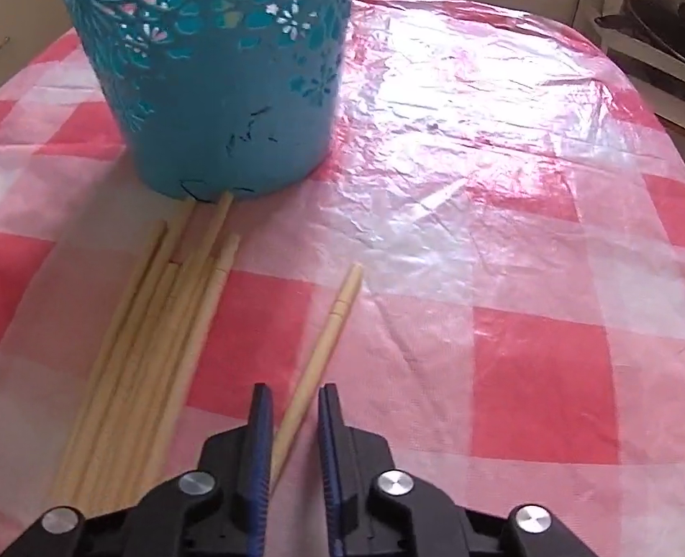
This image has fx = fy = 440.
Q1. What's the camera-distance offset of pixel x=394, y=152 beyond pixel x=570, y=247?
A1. Roughly 31 mm

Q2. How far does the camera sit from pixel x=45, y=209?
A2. Roughly 173 mm

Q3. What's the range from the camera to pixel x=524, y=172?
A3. Roughly 203 mm

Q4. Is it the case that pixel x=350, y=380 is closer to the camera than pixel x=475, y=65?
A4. Yes

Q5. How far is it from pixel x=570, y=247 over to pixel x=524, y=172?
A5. Roughly 49 mm

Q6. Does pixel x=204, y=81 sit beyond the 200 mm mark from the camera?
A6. No

